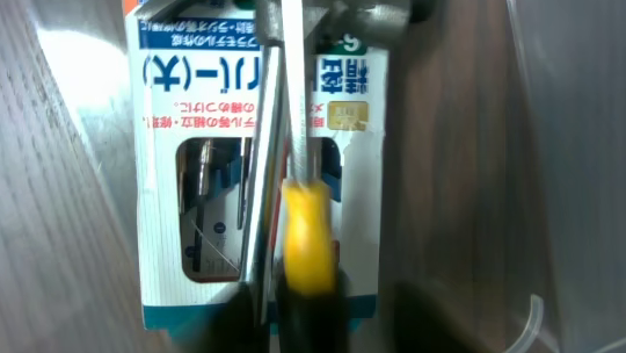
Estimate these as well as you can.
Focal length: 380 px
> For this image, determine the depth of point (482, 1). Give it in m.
0.133
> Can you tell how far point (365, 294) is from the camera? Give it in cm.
12.1
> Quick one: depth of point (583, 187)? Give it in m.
0.151
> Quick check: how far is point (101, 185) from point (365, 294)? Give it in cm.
10.2
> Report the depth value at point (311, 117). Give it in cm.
10.4
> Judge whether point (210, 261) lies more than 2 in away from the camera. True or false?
true
